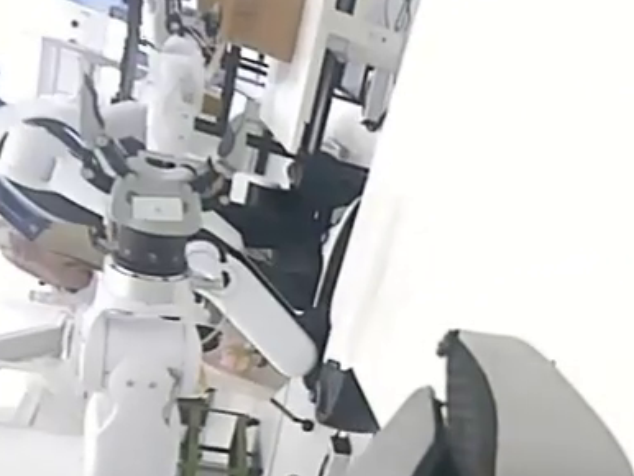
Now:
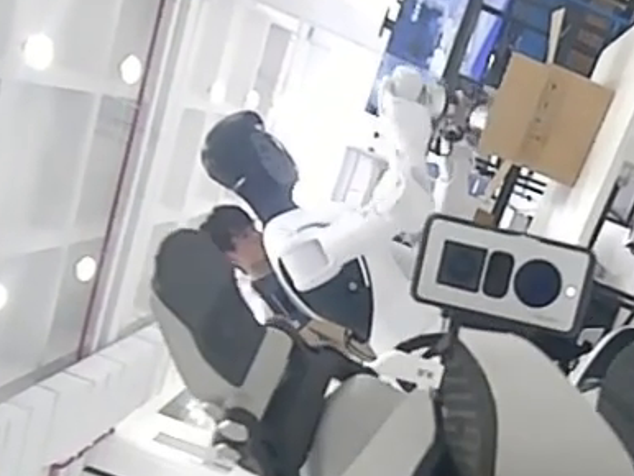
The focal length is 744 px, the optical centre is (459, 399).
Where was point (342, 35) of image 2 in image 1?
out of view
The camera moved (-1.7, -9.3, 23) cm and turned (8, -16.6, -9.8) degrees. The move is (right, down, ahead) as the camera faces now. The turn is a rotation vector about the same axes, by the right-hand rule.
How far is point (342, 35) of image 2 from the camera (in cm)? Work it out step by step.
Same point in image 1: out of view, so can't triangulate
Depth ≈ 520.8 cm
